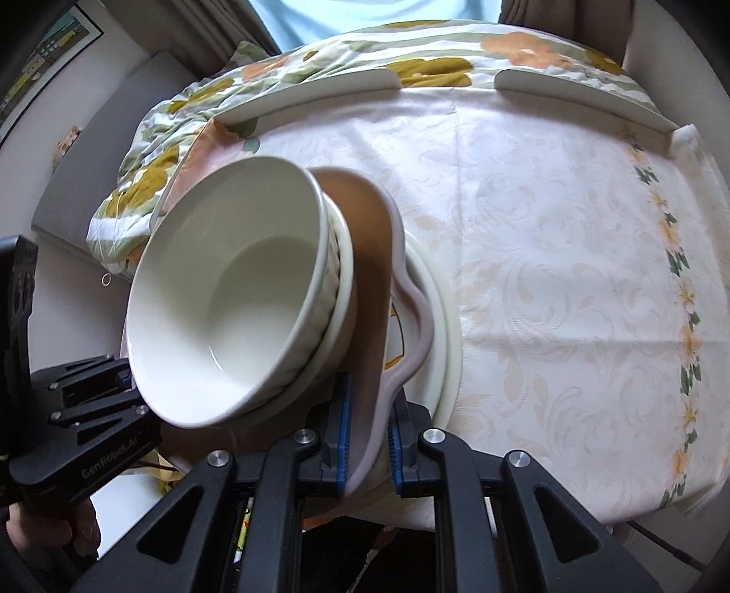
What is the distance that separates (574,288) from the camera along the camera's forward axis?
147 mm

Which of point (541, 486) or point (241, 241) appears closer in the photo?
point (541, 486)

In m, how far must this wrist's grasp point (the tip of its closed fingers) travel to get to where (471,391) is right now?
0.064

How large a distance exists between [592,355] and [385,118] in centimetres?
26.7

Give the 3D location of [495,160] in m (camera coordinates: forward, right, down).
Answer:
(0.187, 0.106, -0.123)

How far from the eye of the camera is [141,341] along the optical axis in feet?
0.348

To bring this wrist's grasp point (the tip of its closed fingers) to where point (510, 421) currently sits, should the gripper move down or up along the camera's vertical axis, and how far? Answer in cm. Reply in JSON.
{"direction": "down", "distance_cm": 2.7}

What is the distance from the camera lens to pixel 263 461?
7.3cm

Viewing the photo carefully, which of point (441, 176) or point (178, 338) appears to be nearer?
point (178, 338)

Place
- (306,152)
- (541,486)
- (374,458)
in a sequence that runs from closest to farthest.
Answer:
(541,486) < (374,458) < (306,152)

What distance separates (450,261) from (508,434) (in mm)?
114

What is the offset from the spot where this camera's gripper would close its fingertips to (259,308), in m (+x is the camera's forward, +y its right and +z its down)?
(0.012, -0.056, -0.038)

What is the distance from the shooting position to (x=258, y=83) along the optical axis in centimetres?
64.8

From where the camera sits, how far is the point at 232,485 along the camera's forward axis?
6.2 centimetres

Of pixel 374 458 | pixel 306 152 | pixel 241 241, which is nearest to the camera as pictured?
pixel 374 458

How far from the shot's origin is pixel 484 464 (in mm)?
69

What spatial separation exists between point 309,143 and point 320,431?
0.268 metres

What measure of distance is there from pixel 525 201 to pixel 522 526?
20.1 centimetres

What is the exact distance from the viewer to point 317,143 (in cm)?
24.2

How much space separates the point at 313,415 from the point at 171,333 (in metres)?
0.094

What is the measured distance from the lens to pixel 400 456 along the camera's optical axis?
0.075 m

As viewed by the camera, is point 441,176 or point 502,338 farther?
point 441,176

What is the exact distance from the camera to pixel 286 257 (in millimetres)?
143

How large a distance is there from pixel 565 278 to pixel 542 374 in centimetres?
6.6

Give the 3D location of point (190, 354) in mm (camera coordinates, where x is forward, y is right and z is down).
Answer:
(130, -94, 23)

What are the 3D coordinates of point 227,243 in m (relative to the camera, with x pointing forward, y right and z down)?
(0.144, -0.078, -0.039)

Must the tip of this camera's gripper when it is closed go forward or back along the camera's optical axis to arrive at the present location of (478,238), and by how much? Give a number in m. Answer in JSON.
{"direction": "forward", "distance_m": 0.044}
